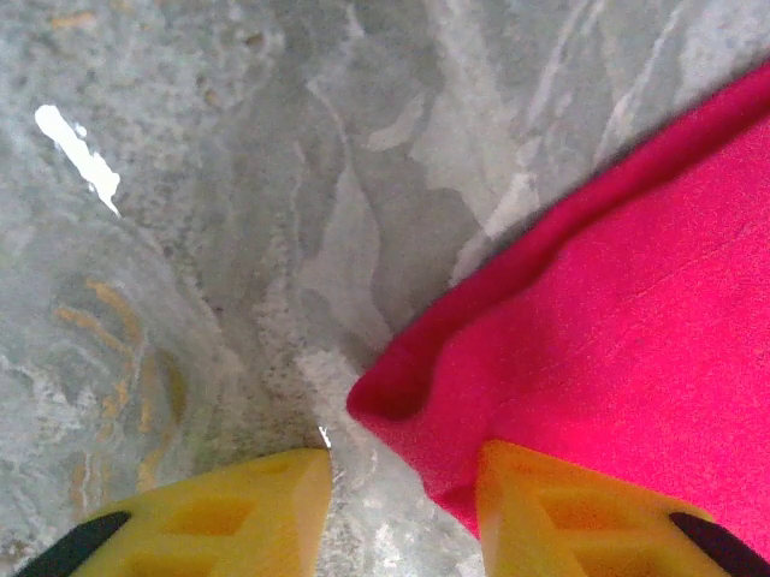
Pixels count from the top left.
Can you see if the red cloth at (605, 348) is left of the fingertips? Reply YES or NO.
NO

